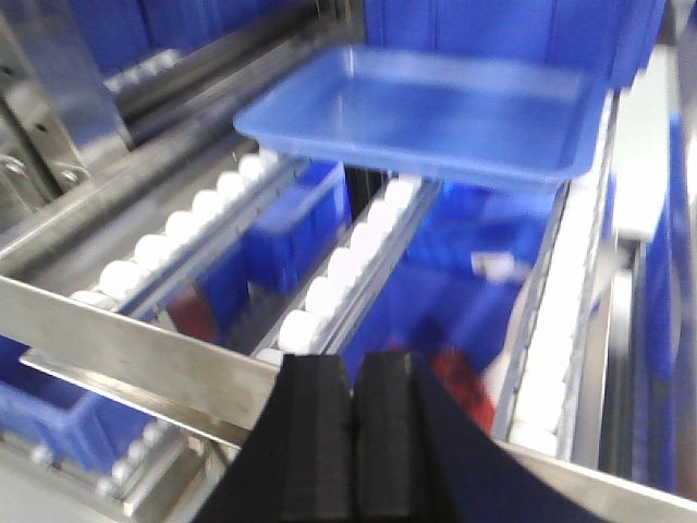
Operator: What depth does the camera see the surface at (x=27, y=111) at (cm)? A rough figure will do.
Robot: about 43 centimeters
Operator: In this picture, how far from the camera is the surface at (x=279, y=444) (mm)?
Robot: about 82 millimeters
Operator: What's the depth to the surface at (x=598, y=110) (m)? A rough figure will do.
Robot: about 0.51 meters
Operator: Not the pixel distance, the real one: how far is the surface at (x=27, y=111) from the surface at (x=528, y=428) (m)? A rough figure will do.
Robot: about 0.43 meters
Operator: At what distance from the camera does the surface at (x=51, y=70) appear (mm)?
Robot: about 405 millimeters
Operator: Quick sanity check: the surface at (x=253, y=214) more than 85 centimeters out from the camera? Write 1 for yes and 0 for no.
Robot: 0
